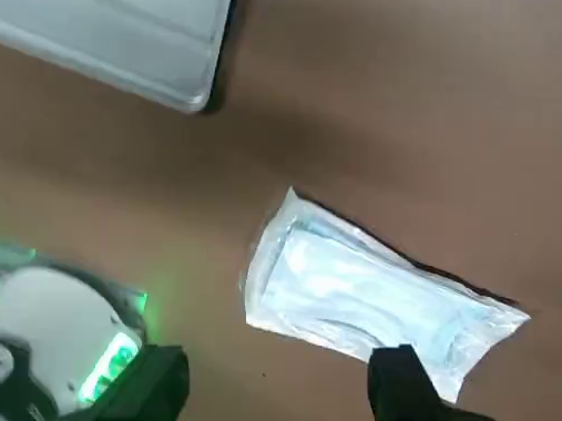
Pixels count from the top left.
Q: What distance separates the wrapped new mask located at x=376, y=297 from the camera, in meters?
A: It's roughly 0.392 m from the lens.
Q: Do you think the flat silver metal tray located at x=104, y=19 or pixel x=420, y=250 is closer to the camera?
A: The flat silver metal tray located at x=104, y=19 is closest.
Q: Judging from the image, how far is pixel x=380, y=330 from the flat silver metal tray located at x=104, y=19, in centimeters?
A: About 34.7 cm apart.
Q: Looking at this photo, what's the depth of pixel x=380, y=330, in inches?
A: Roughly 16.0 in.
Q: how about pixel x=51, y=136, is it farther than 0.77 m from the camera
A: nope
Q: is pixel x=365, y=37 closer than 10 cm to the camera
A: nope
